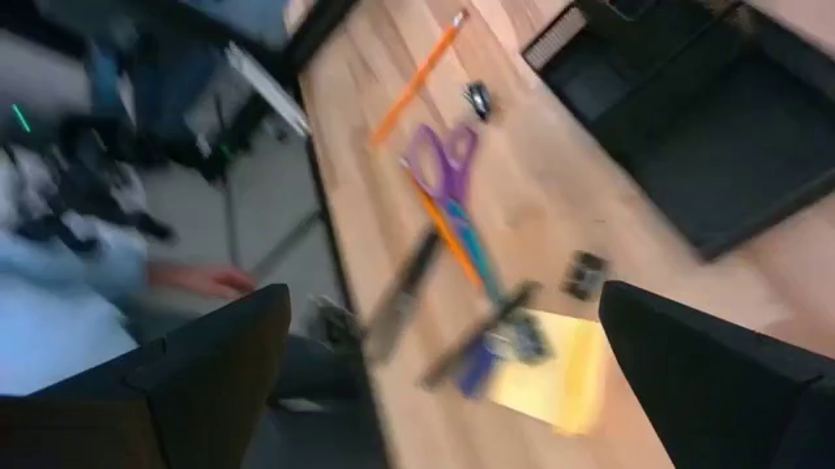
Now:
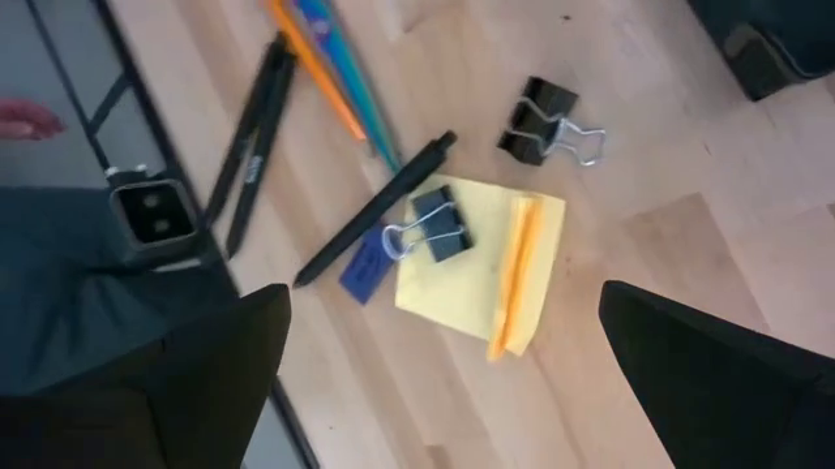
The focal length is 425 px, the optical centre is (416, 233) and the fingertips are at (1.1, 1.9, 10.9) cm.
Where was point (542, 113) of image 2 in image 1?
[590, 271]
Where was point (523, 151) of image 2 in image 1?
[580, 292]
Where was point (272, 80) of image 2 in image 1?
[425, 251]
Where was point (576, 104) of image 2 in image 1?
[609, 265]
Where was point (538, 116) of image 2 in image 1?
[587, 272]
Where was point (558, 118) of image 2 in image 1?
[599, 274]
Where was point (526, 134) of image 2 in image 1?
[581, 282]
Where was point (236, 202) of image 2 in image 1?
[388, 326]
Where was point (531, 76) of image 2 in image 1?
[583, 252]
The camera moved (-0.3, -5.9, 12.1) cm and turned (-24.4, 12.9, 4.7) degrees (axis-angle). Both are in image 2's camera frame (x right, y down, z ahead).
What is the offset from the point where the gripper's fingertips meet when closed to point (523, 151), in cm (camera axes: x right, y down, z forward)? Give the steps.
Same point in image 1: (580, 292)
Lens distortion: small
Without the rotation = (580, 292) rotated by (24.4, -12.9, -4.7) degrees = (477, 99)
Parallax in y = 99 − 151 = -52 px
Pixels from centre = 99 − 233 = -134 px
Depth = (focal length × move down − pixels from centre × move ahead) / parallax = (425 × (-5.9) − (-134) × 12.1) / (-52) = (-2507.5 − (-1621.4)) / (-52) = -886.1 / (-52) = 17.0 cm
Right of the camera = (x − centre x) × depth / focal length = (523 − 416) × 17.0 / 425 = 4.3 cm
Down from the camera = (y − centre y) × depth / focal length = (151 − 233) × 17.0 / 425 = -3.3 cm
Offset = (right, down, depth) − fingertips = (4.3, -3.3, 17.0) − (1.1, 1.9, 10.9) = (3.2, -5.2, 6.1) cm
Between the fingers? no
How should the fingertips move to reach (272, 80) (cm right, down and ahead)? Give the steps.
Same point in image 1: (425, 251)
Lens distortion: small
Without the rotation = (425, 251) rotated by (24.4, -12.9, -4.7) degrees = (317, 63)
Parallax in x = 317 − 272 = 45 px
Pixels from centre = 317 − 416 = -99 px
Depth = (focal length × move right − pixels from centre × move ahead) / parallax = (425 × (-0.3) − (-99) × 12.1) / 45 = (-127.5 − (-1197.9)) / 45 = 1070.4 / 45 = 23.8 cm
Right of the camera ≈ -8.2 cm
Down from the camera ≈ -8.7 cm
Offset = (right, down, depth) − fingertips = (-8.2, -8.7, 23.8) − (1.1, 1.9, 10.9) = (-9.3, -10.6, 12.9) cm
Between the fingers? no
